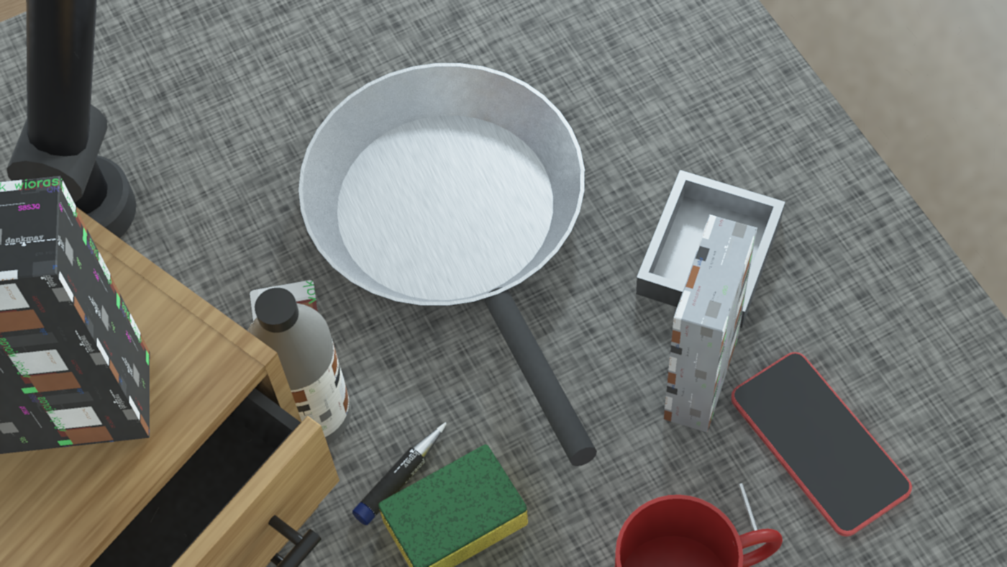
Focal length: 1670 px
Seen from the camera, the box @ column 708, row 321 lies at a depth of 118 cm.
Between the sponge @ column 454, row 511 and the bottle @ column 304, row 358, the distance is 17 cm.
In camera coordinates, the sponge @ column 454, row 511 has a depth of 127 cm.
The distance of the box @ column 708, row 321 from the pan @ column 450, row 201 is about 34 cm.
